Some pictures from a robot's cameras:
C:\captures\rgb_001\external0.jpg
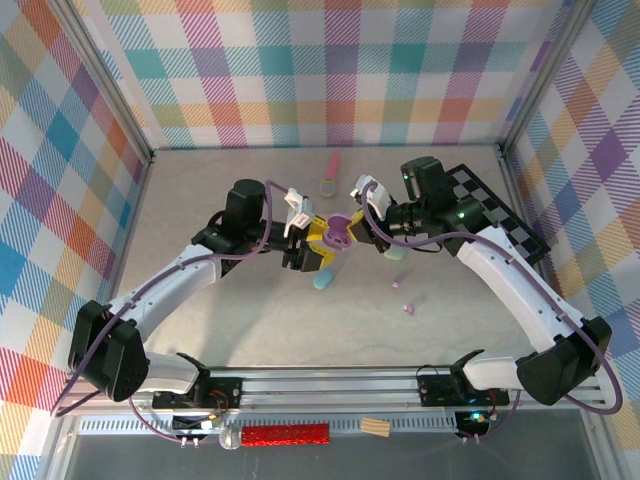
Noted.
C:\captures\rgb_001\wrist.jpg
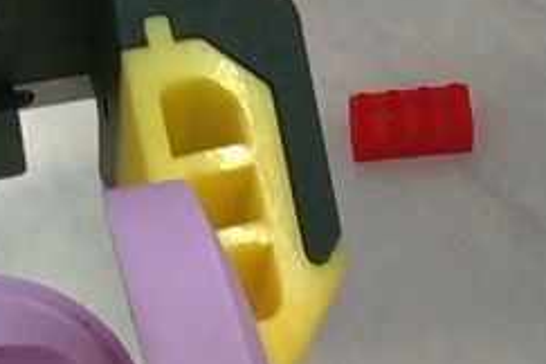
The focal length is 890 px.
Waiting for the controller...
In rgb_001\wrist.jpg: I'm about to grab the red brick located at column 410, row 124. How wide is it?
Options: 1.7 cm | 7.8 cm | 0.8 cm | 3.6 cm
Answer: 3.6 cm
